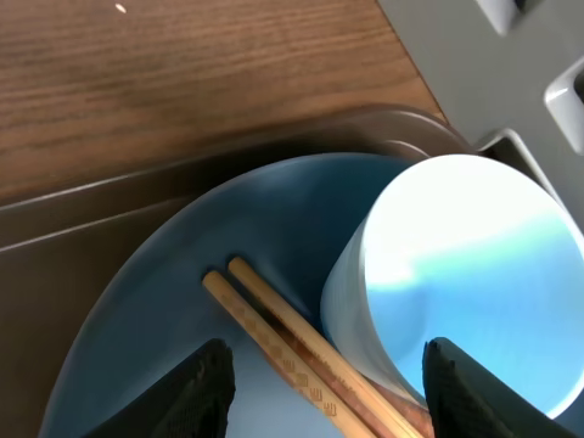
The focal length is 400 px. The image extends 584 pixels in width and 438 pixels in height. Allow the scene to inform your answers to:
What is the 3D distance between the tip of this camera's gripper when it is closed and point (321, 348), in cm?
5.8

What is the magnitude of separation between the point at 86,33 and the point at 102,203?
0.099 meters

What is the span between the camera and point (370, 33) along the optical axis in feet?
0.813

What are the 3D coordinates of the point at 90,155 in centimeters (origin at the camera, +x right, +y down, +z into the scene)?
(-9.4, -3.0, 19.3)

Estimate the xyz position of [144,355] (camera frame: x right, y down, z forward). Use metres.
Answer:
(-0.053, 0.049, 0.145)

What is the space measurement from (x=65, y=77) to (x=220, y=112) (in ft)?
0.251

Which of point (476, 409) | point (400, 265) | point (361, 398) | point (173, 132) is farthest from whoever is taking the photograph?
point (173, 132)

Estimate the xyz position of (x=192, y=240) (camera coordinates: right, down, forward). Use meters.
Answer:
(-0.036, 0.008, 0.147)

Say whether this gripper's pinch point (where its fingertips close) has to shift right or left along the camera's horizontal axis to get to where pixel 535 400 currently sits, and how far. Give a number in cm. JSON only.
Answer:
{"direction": "right", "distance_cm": 5.9}

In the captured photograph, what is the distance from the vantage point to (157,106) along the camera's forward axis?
207 millimetres

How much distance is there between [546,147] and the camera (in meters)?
0.181

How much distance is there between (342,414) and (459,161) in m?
0.099

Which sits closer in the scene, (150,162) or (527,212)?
(527,212)

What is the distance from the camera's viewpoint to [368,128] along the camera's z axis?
21.2 centimetres

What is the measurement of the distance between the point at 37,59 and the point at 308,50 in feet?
0.461

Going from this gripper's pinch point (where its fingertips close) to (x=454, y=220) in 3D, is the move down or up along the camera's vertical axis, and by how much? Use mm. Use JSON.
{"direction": "up", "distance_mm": 33}

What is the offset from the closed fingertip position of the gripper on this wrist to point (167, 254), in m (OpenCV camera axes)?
(-0.050, -0.021, 0.045)

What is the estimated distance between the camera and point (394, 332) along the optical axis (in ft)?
0.577

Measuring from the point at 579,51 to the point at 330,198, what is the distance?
0.399 ft

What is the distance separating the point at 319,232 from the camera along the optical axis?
0.178 metres

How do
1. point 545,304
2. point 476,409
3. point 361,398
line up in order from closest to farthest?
point 476,409 → point 545,304 → point 361,398

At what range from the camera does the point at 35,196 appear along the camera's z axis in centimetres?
17.9

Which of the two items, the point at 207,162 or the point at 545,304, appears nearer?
the point at 545,304

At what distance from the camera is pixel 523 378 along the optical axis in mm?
109

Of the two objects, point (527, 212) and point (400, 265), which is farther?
point (400, 265)

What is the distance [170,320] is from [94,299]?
0.126ft

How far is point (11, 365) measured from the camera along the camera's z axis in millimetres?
158
